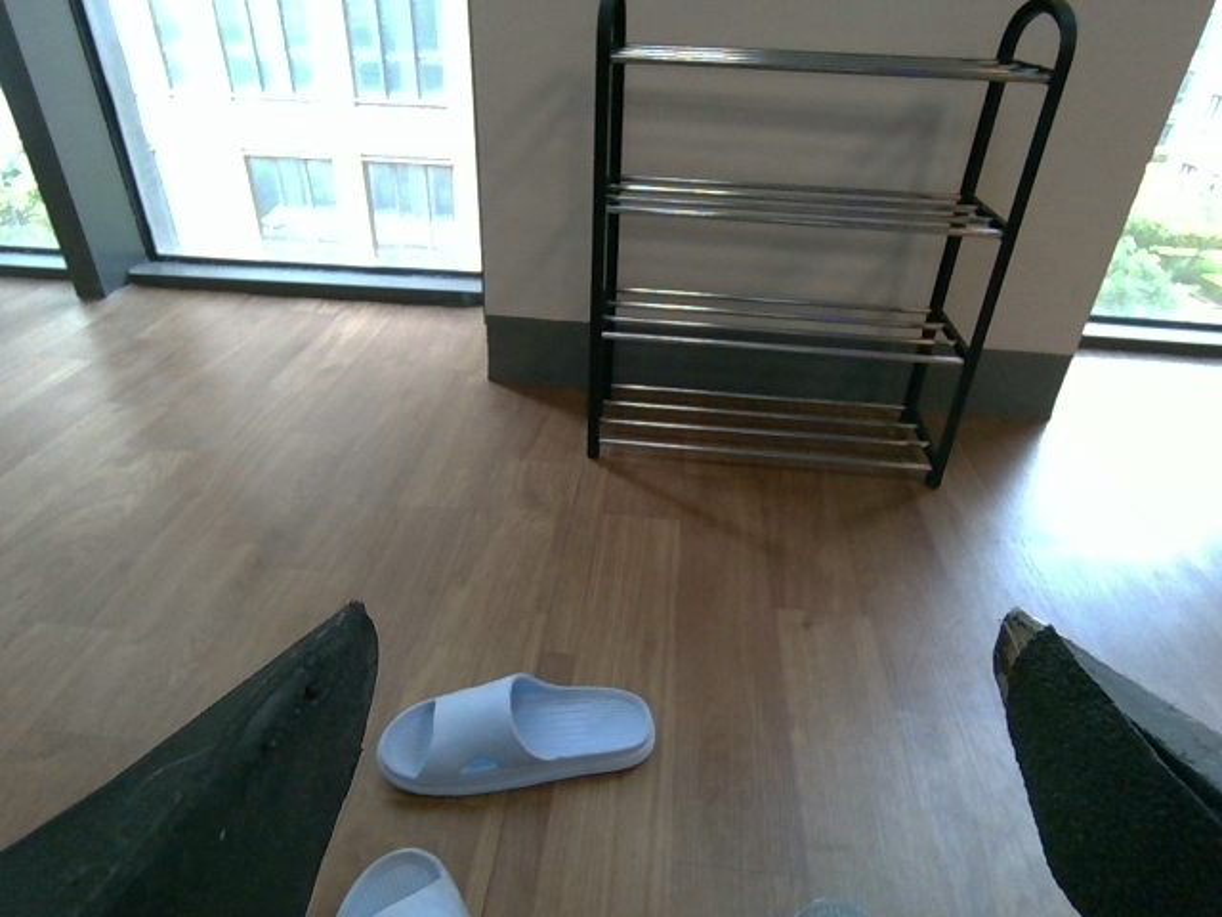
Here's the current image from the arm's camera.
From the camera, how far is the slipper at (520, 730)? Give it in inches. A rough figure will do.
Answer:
26 inches
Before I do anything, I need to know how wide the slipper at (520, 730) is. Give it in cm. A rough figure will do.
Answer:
9 centimetres
